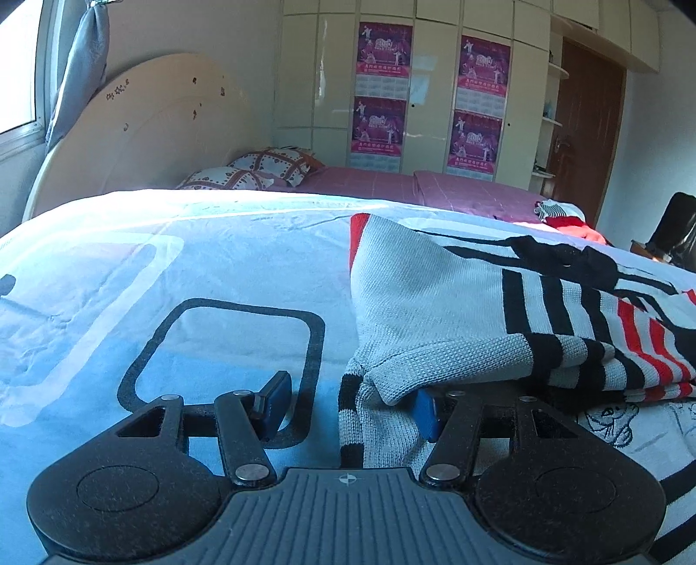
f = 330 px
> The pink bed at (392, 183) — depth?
Close to 1.645 m.
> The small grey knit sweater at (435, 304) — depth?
Close to 0.198 m.
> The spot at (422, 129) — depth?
Close to 2.138 m.
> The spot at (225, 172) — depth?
Close to 1.033 m.
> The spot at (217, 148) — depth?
Close to 1.397 m.
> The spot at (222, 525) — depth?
Close to 0.048 m.
